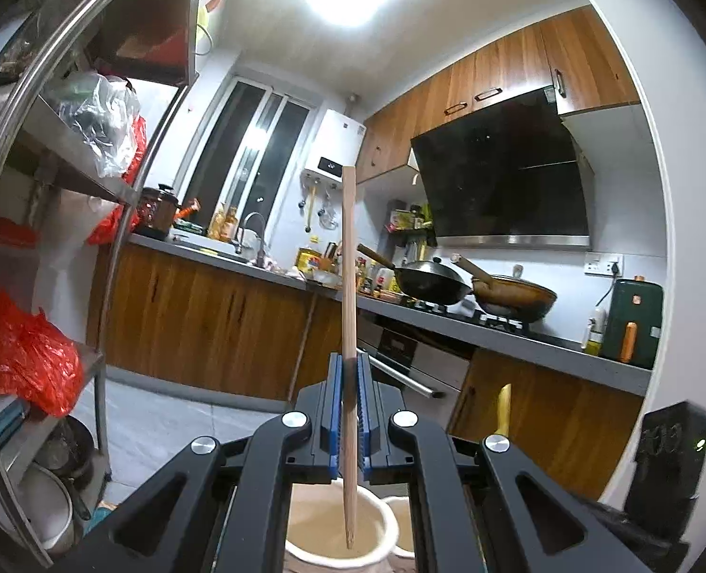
- Which one is less deep in the scene, the surface at x=336, y=519 or the surface at x=550, y=281? Answer in JSON.
- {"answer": "surface at x=336, y=519"}
- I want to know how far the surface at x=262, y=443 is from the camera. Give it in centimeters. Answer in JSON.
- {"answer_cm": 6.4}
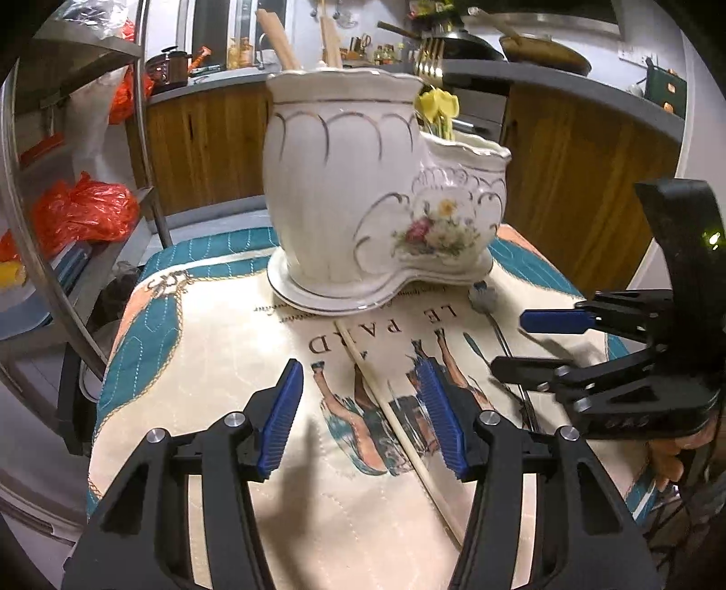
- Which one is less deep in the scene, the surface at x=582, y=175 or the surface at x=554, y=295? Answer in JSON.
- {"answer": "surface at x=554, y=295"}
- I want to know how far the surface at x=228, y=390 is from the camera. Give it in centimeters. Answer in JSON.
- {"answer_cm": 13.9}
